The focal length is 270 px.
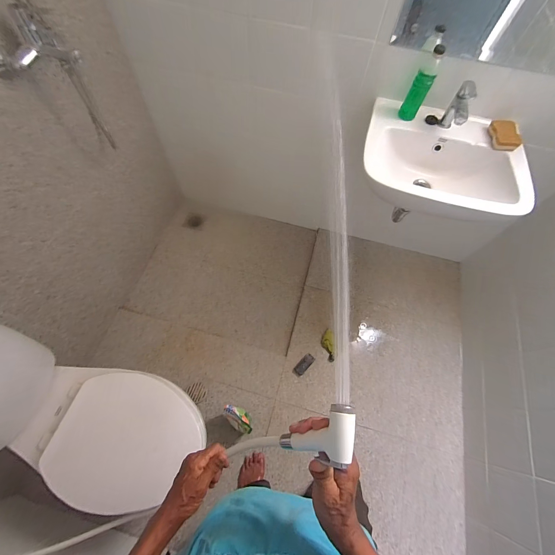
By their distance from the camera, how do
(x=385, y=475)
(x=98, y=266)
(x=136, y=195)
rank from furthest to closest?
(x=136, y=195), (x=98, y=266), (x=385, y=475)

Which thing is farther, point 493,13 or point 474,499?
point 493,13

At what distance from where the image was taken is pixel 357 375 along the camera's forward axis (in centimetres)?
131.7

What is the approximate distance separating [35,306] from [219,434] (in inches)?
33.24

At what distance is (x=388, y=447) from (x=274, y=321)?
758 mm

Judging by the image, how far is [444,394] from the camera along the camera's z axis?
1272 mm

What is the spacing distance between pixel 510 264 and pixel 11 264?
1937 mm

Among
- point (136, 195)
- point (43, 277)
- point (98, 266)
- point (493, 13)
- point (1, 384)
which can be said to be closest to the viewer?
point (1, 384)

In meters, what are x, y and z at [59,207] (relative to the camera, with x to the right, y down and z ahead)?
(-0.775, -0.247, 0.956)

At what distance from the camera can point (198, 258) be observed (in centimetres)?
161.3

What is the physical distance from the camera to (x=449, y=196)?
0.814 meters

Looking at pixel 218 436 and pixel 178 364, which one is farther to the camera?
pixel 178 364

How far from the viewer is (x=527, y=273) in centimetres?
113.0

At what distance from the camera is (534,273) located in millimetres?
1094

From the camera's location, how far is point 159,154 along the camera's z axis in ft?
4.723

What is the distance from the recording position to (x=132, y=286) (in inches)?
58.42

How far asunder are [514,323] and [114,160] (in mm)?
1787

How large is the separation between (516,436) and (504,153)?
96.9 centimetres

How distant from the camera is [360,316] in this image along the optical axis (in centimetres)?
144.3

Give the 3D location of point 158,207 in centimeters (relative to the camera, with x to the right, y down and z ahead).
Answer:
(-69.1, -40.8, 156.0)

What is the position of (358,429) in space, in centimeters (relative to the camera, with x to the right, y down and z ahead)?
(36.4, 68.7, 121.3)

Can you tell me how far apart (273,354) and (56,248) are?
3.273ft

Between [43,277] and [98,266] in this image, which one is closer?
[43,277]
